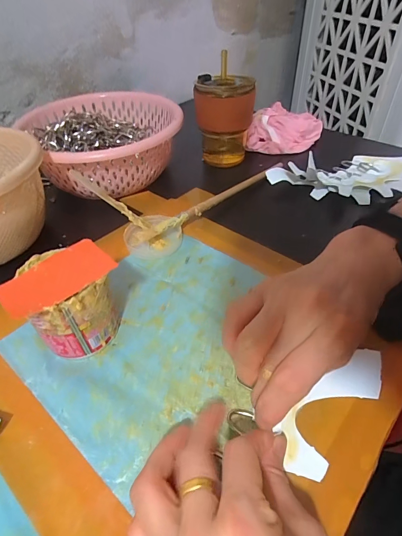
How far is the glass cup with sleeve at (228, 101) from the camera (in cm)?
47.7
